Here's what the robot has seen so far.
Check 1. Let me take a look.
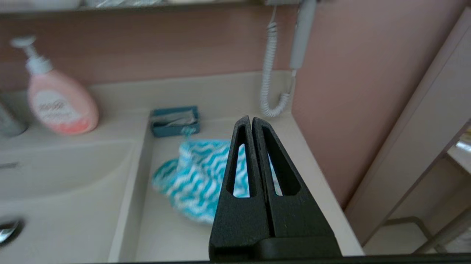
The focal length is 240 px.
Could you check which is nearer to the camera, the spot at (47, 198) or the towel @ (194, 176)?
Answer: towel @ (194, 176)
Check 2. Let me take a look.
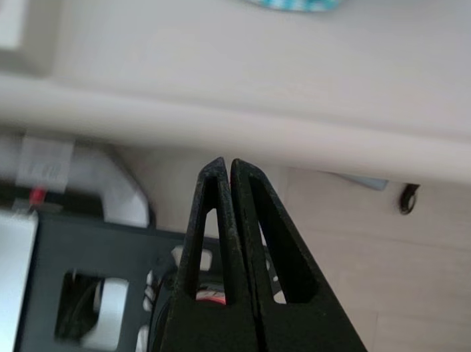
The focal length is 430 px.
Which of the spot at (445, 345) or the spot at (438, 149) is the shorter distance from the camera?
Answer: spot at (438, 149)
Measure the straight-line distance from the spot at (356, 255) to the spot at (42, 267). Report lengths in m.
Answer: 0.971
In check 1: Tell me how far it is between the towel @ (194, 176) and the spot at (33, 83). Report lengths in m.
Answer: 0.353
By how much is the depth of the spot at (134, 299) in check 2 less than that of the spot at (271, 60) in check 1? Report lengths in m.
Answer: 0.100
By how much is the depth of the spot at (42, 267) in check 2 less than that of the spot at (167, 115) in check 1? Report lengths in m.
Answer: 0.191
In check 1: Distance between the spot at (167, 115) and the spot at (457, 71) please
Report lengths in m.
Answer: 0.656
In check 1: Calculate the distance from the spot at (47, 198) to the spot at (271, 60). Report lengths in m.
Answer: 0.573
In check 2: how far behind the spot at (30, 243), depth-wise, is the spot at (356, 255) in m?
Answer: 0.826
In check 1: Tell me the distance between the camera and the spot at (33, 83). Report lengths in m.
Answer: 0.431
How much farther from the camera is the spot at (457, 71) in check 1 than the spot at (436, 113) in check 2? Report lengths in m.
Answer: 0.159
